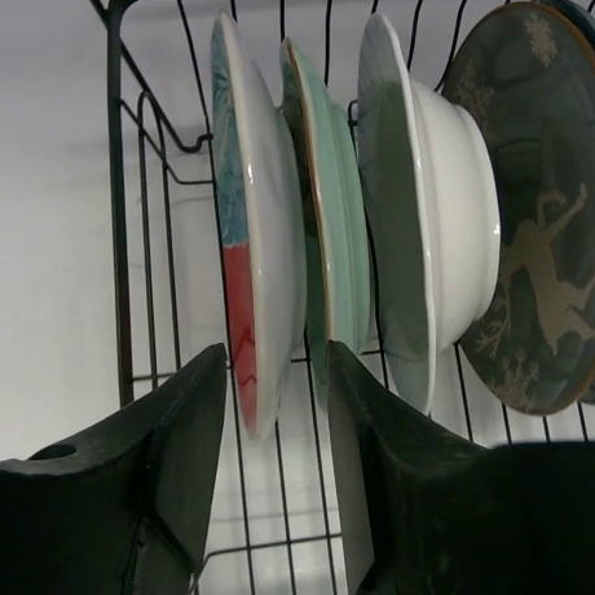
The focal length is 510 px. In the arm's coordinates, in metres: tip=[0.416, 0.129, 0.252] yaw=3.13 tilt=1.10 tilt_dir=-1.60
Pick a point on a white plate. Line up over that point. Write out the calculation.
White plate: pixel (255, 167)
Where the gripper would land: (276, 364)
Offset right in the image ≈ -0.007 m
Offset up in the image ≈ 0.062 m
Image right, in the arm's axes = (cos(yaw), sin(yaw)) = (cos(3.13), sin(3.13)) = (-1.000, 0.012)
Image up, in the arm's axes = (-sin(yaw), cos(yaw)) = (-0.012, -1.000)
Move = offset right × image right + offset up × image up = -0.007 × (-1.000, 0.012) + 0.062 × (-0.012, -1.000) = (0.006, -0.062) m
Goal = tip + move = (0.416, 0.129) + (0.006, -0.062) = (0.422, 0.067) m
Length of the move = √(0.006² + (-0.062)²) = 0.062 m
Lined up before moving (within 0.02 m)? 0.062 ≥ 0.02, so no
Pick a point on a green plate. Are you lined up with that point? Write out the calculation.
Green plate: pixel (528, 74)
Where the gripper would land: (276, 364)
Offset right in the image ≈ 0.118 m
Offset up in the image ≈ 0.136 m
Image right, in the arm's axes = (cos(yaw), sin(yaw)) = (cos(3.13), sin(3.13)) = (-1.000, 0.012)
Image up, in the arm's axes = (-sin(yaw), cos(yaw)) = (-0.012, -1.000)
Move = offset right × image right + offset up × image up = 0.118 × (-1.000, 0.012) + 0.136 × (-0.012, -1.000) = (-0.120, -0.135) m
Goal = tip + move = (0.416, 0.129) + (-0.120, -0.135) = (0.296, -0.006) m
Length of the move = √((-0.120)² + (-0.135)²) = 0.181 m
Lined up (within 0.02 m)? 0.181 ≥ 0.02, so no
